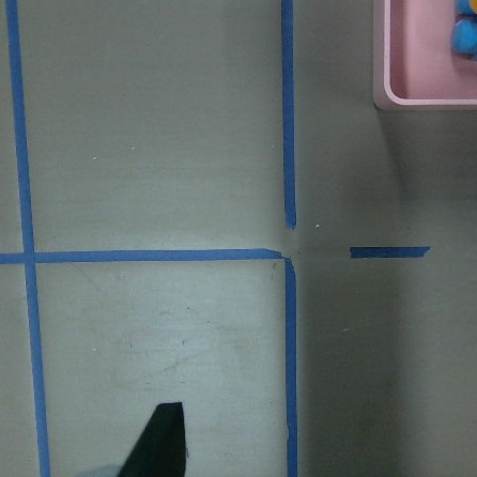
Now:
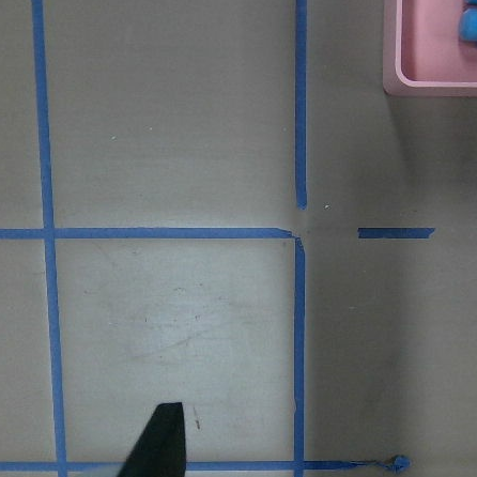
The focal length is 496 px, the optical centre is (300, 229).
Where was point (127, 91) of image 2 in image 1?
[108, 109]
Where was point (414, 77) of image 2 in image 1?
[405, 95]
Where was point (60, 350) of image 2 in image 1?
[43, 378]
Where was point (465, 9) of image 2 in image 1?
[457, 20]
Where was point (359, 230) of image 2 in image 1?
[352, 250]
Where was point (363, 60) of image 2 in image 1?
[352, 74]
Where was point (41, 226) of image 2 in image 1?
[21, 250]
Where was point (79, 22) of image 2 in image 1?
[57, 39]
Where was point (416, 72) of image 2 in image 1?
[407, 89]
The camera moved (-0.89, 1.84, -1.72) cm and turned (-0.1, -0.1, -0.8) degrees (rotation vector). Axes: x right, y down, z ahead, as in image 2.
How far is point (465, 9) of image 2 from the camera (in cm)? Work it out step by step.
Same point in image 1: (457, 20)
Lens distortion: small
Without the rotation = (457, 20) rotated by (0.1, 0.1, 0.8) degrees = (461, 21)
Disparity in y = 21 - 9 = 12 px
Pixels from centre = 21 - 229 = -208 px
Depth = (focal length * move down - pixels from centre * move ahead) / disparity = (496 * 1.84 - (-208) * (-1.72)) / 12 = (912.64 - 357.76) / 12 = 554.88 / 12 = 46.2 cm
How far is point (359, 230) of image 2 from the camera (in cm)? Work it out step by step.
Same point in image 1: (352, 250)
Lens distortion: small
Without the rotation = (352, 250) rotated by (0.1, 0.1, 0.8) degrees = (353, 250)
Disparity in y = 250 - 230 = 20 px
Pixels from centre = 250 - 229 = 21 px
Depth = (focal length * move down - pixels from centre * move ahead) / disparity = (496 * 1.84 - 21 * (-1.72)) / 20 = (912.64 - (-36.12)) / 20 = 948.76 / 20 = 47.4 cm
